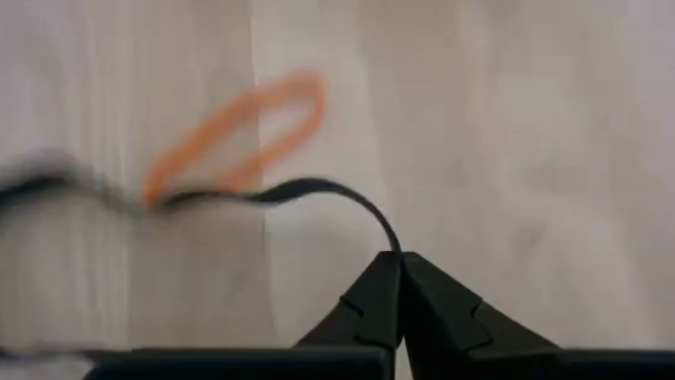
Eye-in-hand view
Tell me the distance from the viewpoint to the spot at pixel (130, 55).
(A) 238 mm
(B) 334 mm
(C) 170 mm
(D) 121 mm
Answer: (C)
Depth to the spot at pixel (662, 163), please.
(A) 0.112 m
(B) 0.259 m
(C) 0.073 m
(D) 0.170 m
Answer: (D)
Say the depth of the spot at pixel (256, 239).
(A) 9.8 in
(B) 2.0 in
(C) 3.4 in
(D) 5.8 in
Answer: (D)
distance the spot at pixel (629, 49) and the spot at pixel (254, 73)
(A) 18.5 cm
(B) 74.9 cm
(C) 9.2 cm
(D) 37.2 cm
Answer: (A)
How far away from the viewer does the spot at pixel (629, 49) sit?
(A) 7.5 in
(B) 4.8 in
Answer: (A)
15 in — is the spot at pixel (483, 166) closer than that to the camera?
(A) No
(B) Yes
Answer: (B)
